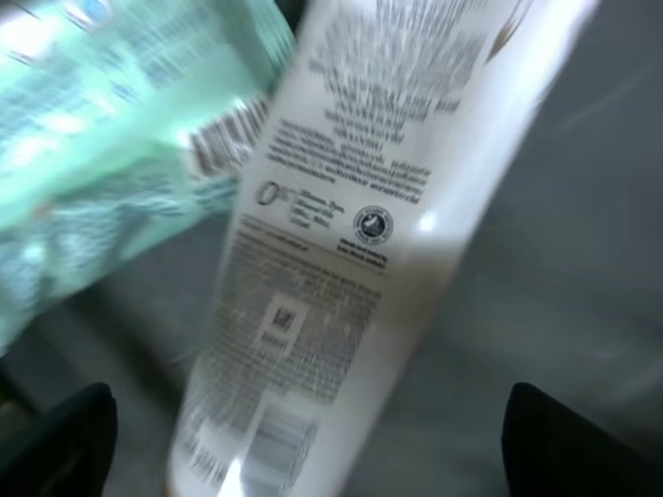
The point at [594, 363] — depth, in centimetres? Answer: ~14.8 cm
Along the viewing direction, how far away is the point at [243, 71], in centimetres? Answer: ~11.6 cm
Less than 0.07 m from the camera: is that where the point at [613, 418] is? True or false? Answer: false
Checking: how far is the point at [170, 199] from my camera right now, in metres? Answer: ~0.123 m
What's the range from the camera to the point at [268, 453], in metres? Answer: ~0.107 m
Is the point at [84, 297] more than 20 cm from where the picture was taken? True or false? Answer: false
